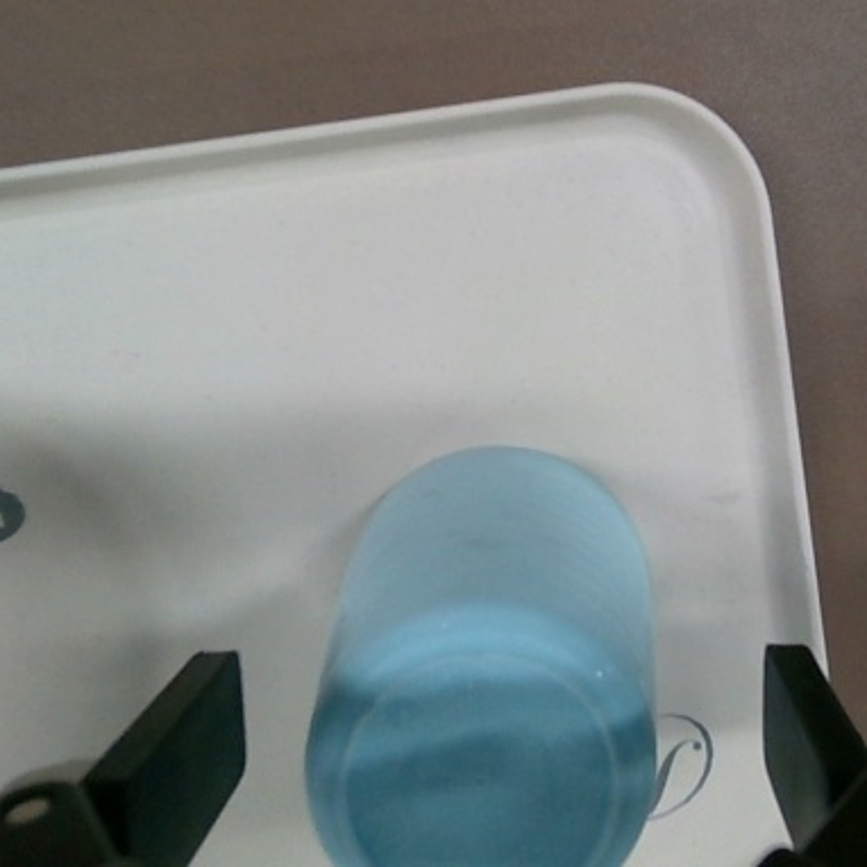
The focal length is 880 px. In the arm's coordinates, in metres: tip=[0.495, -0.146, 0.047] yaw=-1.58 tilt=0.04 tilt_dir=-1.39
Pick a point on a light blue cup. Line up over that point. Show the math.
Light blue cup: at (482, 736)
Spot straight below the gripper: (507, 664)
Error right in the picture ≈ -0.003 m
Error up in the picture ≈ 0.005 m (measured in the arm's xy plane; from this camera angle, the point appears below the landing spot)
Picture right, in the arm's axes = (cos(yaw), sin(yaw)) = (cos(-1.58), sin(-1.58)) = (-0.009, -1.000)
Picture up, in the arm's axes = (-sin(yaw), cos(yaw)) = (1.000, -0.009)
Move = error right × picture right + error up × picture up = -0.003 × (-0.009, -1.000) + 0.005 × (1.000, -0.009) = (0.005, 0.003) m
Goal = tip + move = (0.495, -0.146) + (0.005, 0.003) = (0.500, -0.143) m
Distance to move = √(0.005² + 0.003²) = 0.006 m
Lined up already (within 0.02 m)? 0.006 < 0.02, so yes
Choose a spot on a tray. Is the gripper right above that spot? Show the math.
Tray: at (160, 366)
Spot straight below the gripper: (507, 664)
Error right in the picture ≈ -0.082 m
Error up in the picture ≈ 0.051 m
Picture right, in the arm's axes = (cos(yaw), sin(yaw)) = (cos(-1.58), sin(-1.58)) = (-0.009, -1.000)
Picture up, in the arm's axes = (-sin(yaw), cos(yaw)) = (1.000, -0.009)
Move = error right × picture right + error up × picture up = -0.082 × (-0.009, -1.000) + 0.051 × (1.000, -0.009) = (0.052, 0.082) m
Goal = tip + move = (0.495, -0.146) + (0.052, 0.082) = (0.547, -0.064) m
Distance to move = √(0.052² + 0.082²) = 0.097 m
Lined up (within 0.02 m)? 0.097 ≥ 0.02, so no
